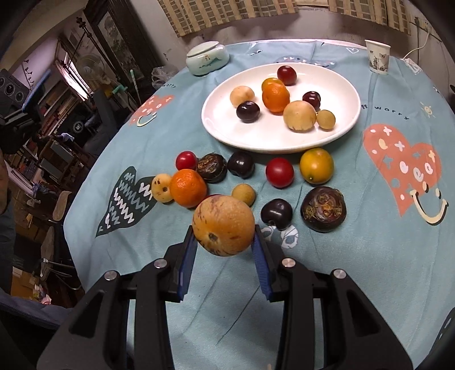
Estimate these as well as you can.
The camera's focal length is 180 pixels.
The yellow citrus stays put; to reach it, must the pale lidded ceramic jar move farther from the camera or closer to it? Format: JSON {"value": "closer"}
Looking from the pale lidded ceramic jar in the image, is the yellow citrus up or down? Format: JSON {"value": "down"}
Compared with the pale lidded ceramic jar, is the white plate @ (335, 125) on the right or the left in the picture? Format: JSON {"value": "right"}
